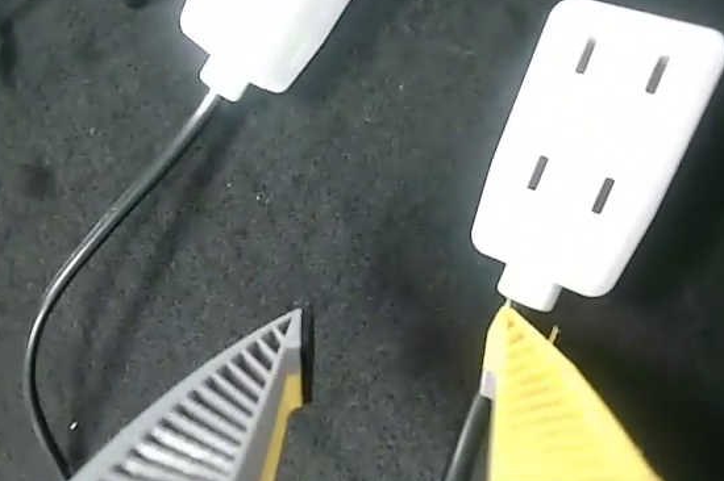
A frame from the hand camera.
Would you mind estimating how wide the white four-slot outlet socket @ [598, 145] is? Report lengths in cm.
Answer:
3.0
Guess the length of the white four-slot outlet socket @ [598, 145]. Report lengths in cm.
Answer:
5.6
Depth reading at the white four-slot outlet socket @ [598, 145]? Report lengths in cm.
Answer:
10.6
